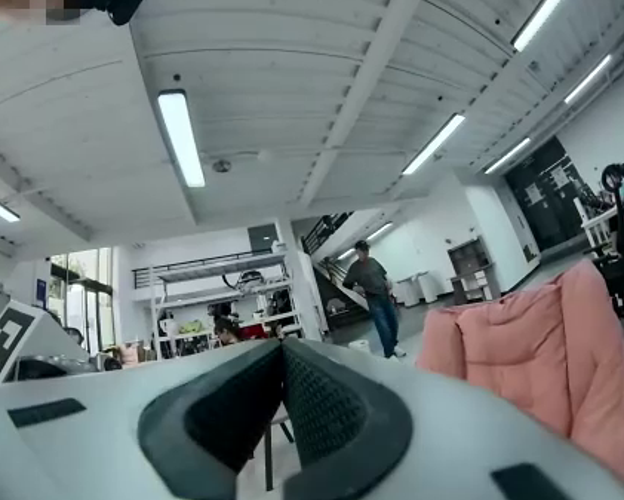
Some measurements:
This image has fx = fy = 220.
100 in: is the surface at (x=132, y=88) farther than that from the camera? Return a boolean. False
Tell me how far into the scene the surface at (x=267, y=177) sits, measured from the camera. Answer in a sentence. The surface at (x=267, y=177) appears at a camera distance of 314.5 cm.
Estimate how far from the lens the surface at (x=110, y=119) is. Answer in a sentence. From the lens, the surface at (x=110, y=119) is about 135.6 cm away.
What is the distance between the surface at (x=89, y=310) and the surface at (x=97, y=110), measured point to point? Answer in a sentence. The 3D distance between the surface at (x=89, y=310) and the surface at (x=97, y=110) comes to 575.4 cm.
